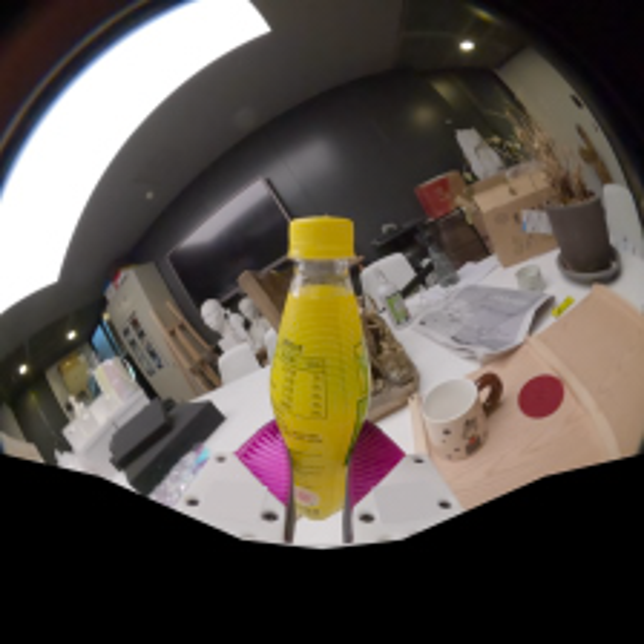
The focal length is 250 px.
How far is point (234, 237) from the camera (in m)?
2.38
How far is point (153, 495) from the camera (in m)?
0.49
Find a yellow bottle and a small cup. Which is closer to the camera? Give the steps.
Yellow bottle: pixel (320, 378), depth ≈ 9.7 cm
Small cup: pixel (444, 406), depth ≈ 33.5 cm
Compare the depths: 9.7 < 33.5
Closer to the camera: yellow bottle
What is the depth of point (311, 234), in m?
0.09
